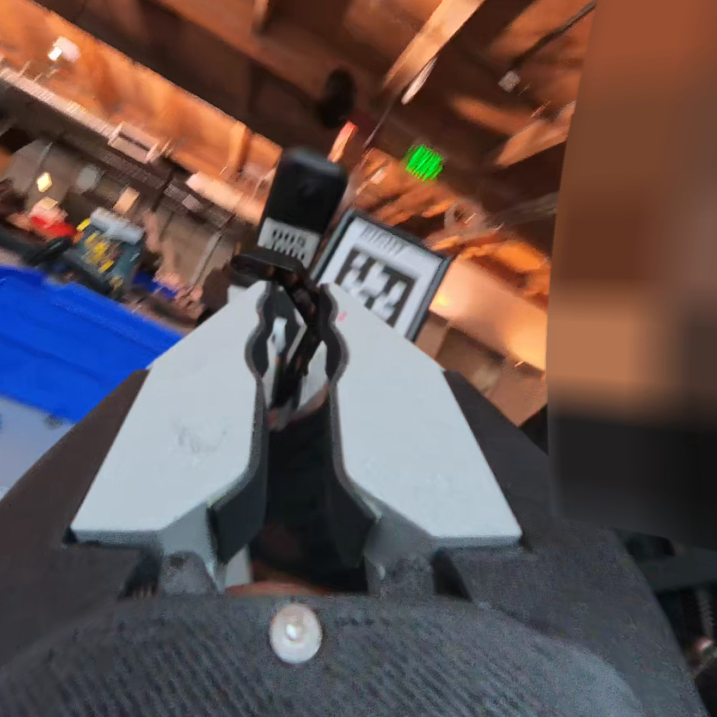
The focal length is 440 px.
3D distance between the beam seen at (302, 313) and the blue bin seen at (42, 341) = 33.9 cm
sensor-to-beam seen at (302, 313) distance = 15.1 cm
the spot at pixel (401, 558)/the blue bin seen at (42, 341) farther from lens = the blue bin seen at (42, 341)
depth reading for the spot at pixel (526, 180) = 442.1 cm
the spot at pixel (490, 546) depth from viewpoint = 6.8 cm
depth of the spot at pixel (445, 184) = 442.2 cm
